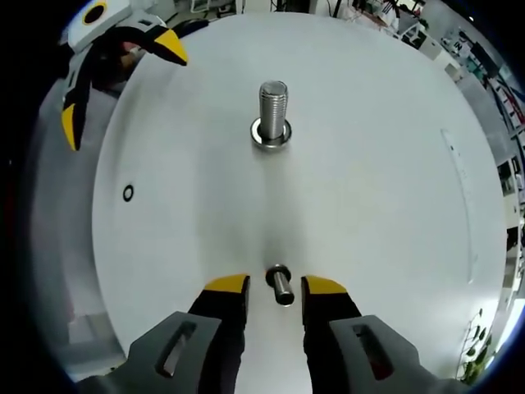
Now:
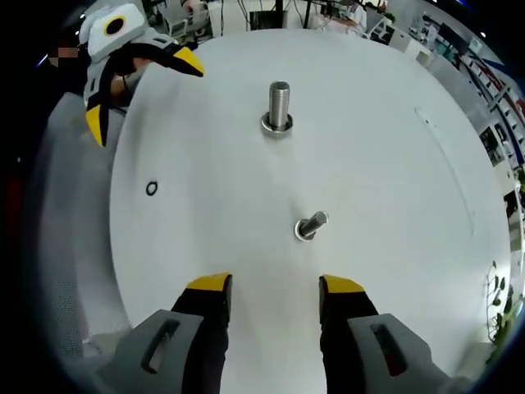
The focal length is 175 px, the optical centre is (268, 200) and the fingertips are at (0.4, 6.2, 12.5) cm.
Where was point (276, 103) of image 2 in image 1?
[268, 112]
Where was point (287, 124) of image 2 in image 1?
[283, 136]
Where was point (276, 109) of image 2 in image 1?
[268, 118]
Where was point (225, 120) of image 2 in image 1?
[212, 120]
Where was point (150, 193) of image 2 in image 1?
[127, 198]
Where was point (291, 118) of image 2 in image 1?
[290, 126]
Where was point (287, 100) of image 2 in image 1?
[284, 107]
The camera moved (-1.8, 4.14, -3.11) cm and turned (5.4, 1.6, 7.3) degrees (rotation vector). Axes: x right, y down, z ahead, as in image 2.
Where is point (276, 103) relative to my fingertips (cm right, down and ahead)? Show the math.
Same point in image 1: (268, 112)
Lens distortion: too large to triangulate
Estimated depth ≈ 14.8 cm
Right of the camera ≈ 0.7 cm
Down from the camera ≈ -9.2 cm
From the fingertips = (right, down, depth) − fingertips = (0.7, -9.2, 14.8) − (0.4, 6.2, 12.5) = (0.3, -15.4, 2.3) cm
Between the fingers? no
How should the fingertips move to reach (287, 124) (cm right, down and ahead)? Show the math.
Same point in image 1: (283, 136)
Lens distortion: too large to triangulate
Estimated depth ≈ 17.9 cm
Right of the camera ≈ 2.1 cm
Down from the camera ≈ -8.4 cm
From the fingertips = (right, down, depth) − fingertips = (2.1, -8.4, 17.9) − (0.4, 6.2, 12.5) = (1.7, -14.6, 5.4) cm
Between the fingers? no
